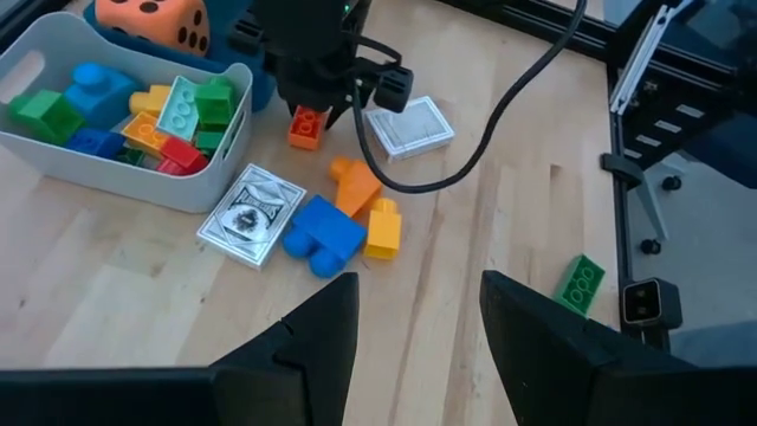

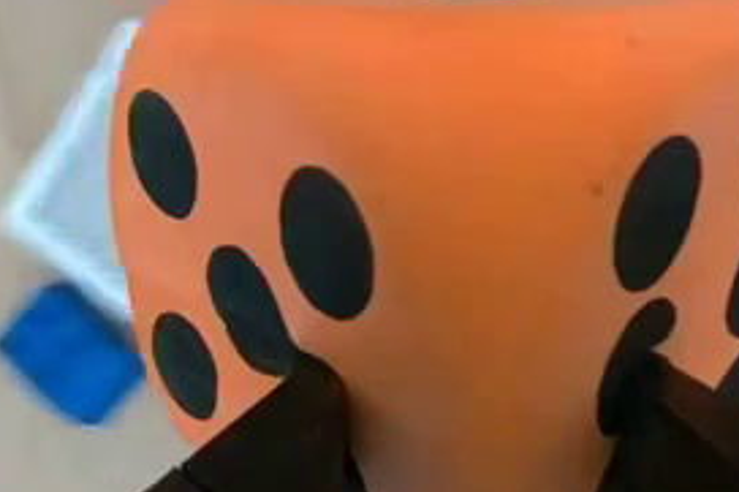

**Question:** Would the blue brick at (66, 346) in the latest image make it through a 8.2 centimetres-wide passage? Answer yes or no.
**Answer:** yes

